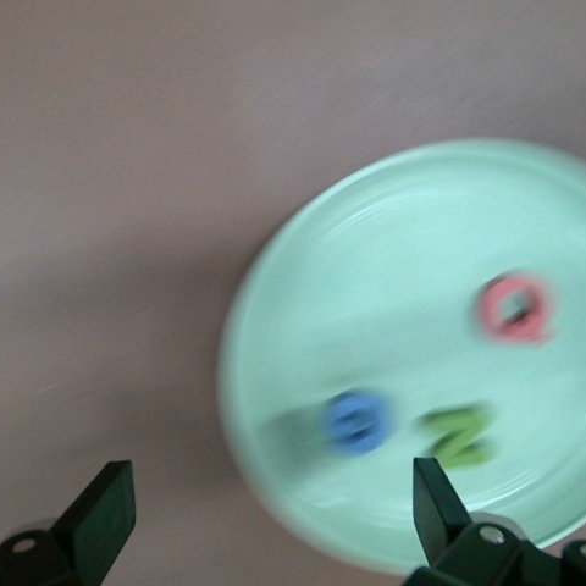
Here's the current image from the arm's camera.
To face the pale green plate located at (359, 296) head-on, the hand should translate 37 millimeters to the right and 53 millimeters up.
Along where the gripper points, the separation between its tips and the pale green plate is 61 millimeters.
